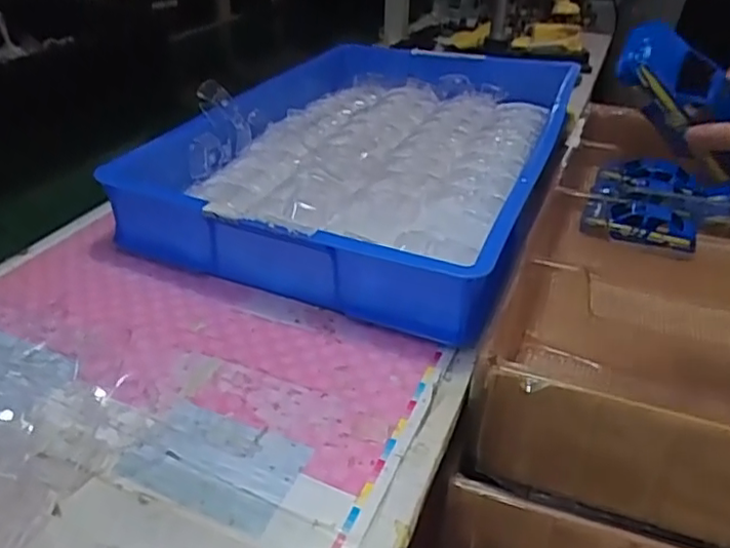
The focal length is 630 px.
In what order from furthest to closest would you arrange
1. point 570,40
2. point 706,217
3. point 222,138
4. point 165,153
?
point 570,40, point 706,217, point 222,138, point 165,153

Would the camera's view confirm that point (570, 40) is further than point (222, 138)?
Yes

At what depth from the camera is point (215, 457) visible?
0.409m

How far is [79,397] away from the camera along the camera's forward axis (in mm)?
443

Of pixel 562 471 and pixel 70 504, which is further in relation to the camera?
pixel 562 471

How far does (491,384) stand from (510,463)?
0.223 feet

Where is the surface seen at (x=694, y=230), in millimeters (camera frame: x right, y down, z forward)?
(413, -55, 795)

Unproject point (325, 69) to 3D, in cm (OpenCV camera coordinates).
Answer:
(-5.6, -29.0, 90.1)

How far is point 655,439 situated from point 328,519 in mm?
216

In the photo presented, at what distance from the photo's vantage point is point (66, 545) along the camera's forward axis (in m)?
0.355

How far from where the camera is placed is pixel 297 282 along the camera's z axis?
0.535 m

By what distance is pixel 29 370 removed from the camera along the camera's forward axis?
460mm

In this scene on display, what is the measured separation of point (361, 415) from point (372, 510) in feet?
0.247

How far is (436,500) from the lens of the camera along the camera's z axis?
0.488 metres

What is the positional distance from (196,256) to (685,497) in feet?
1.394

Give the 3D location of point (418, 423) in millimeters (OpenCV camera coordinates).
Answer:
(37, 104, 441)

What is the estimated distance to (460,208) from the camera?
2.039 ft

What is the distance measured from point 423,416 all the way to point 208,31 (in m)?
1.167

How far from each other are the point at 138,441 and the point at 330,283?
0.614ft

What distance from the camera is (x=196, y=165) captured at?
0.668 metres

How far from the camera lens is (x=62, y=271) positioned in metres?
0.575

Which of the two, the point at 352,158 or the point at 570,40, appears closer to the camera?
the point at 352,158

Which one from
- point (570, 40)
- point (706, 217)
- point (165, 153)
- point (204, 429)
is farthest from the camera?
point (570, 40)
